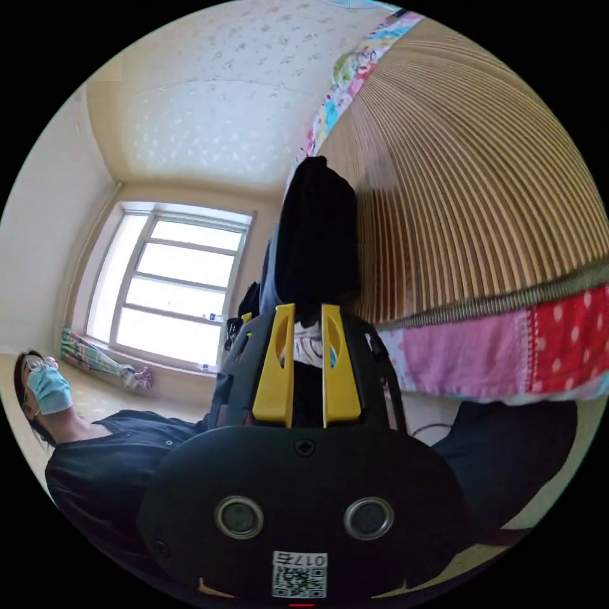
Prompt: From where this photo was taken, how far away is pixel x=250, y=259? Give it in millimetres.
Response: around 1697 millimetres

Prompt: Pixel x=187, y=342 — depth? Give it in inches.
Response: around 59.5 inches

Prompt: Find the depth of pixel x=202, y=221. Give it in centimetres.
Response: around 175.4 centimetres

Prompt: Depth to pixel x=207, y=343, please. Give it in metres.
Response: around 1.565 metres

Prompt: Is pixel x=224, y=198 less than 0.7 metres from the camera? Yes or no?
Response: no

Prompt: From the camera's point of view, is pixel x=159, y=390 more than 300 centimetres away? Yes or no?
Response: no

